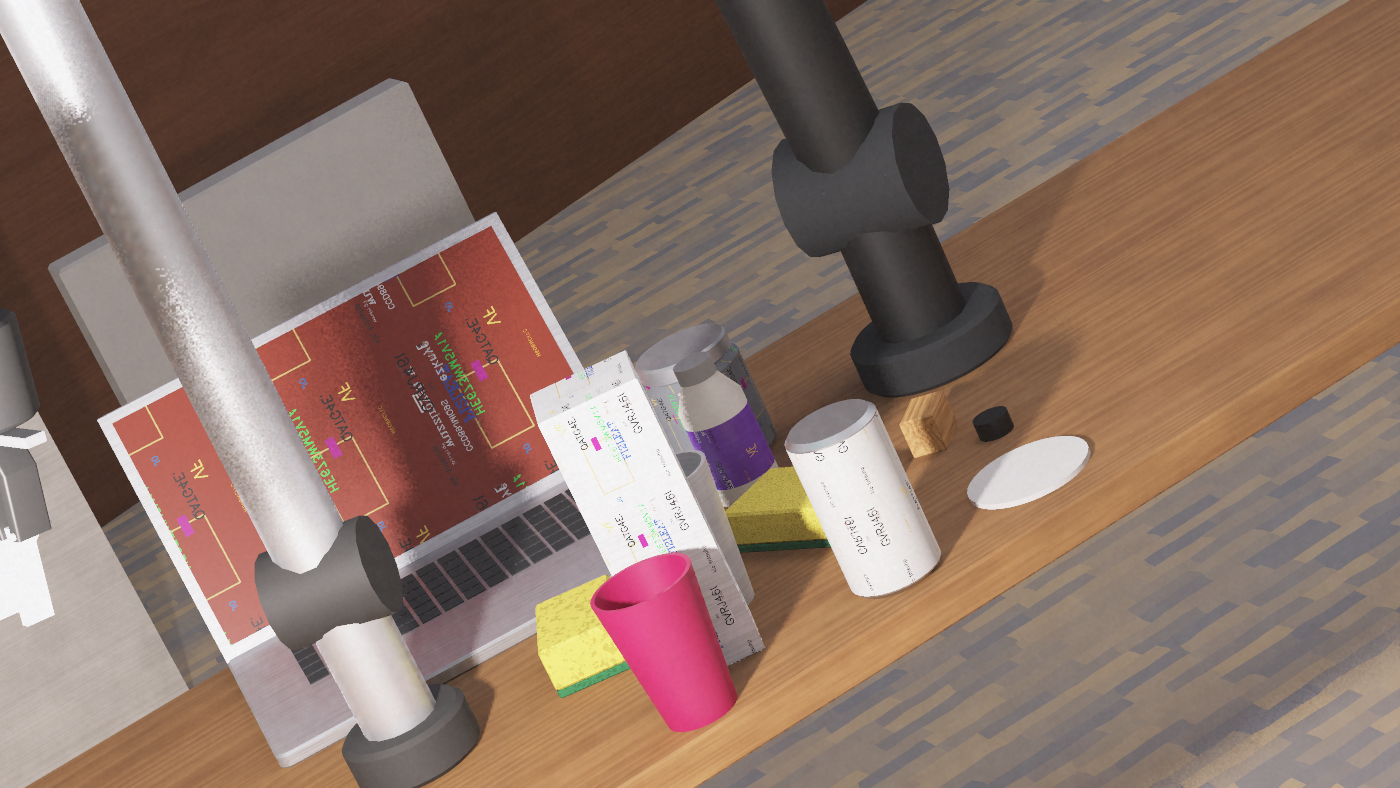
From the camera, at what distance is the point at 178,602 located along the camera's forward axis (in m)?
4.832

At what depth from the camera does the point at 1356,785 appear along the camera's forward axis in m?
3.038

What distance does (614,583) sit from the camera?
224.4 cm

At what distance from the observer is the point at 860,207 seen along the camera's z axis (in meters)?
2.552

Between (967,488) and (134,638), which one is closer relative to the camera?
(967,488)

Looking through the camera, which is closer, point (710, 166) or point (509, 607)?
point (509, 607)

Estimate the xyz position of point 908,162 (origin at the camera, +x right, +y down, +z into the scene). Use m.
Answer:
(0.155, -0.173, 2.550)

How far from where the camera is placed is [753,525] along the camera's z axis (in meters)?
2.438

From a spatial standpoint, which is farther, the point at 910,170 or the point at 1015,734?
the point at 1015,734

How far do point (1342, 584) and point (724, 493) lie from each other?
105.4 centimetres

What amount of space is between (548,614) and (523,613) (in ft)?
0.321

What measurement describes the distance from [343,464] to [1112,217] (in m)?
0.650

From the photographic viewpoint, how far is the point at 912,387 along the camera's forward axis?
2592mm

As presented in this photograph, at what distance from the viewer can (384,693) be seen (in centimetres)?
232.4

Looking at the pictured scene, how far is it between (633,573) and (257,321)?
6.080 feet

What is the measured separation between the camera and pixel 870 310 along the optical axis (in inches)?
102.94

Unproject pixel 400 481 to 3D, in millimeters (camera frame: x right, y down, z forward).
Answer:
(-237, 69, 2710)

